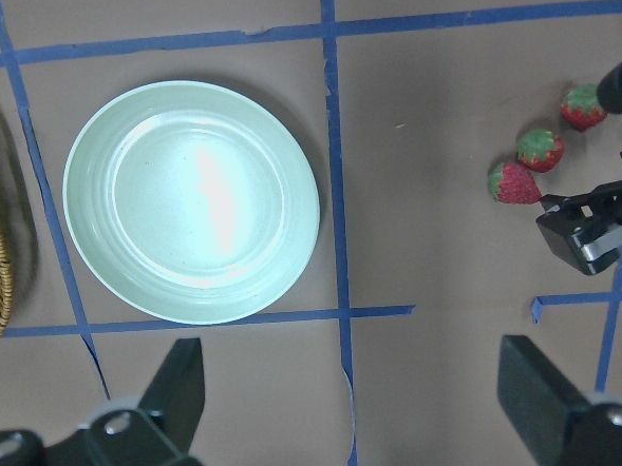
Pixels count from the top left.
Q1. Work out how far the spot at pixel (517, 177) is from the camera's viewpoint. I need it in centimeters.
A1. about 37.4 centimeters

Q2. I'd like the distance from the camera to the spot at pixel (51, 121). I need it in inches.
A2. about 15.0 inches

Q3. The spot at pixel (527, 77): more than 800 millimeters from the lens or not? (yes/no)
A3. no

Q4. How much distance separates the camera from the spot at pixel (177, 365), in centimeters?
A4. about 12.5 centimeters

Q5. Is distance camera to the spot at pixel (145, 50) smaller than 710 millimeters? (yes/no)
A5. yes

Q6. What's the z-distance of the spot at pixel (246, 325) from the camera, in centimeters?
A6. about 44.8 centimeters

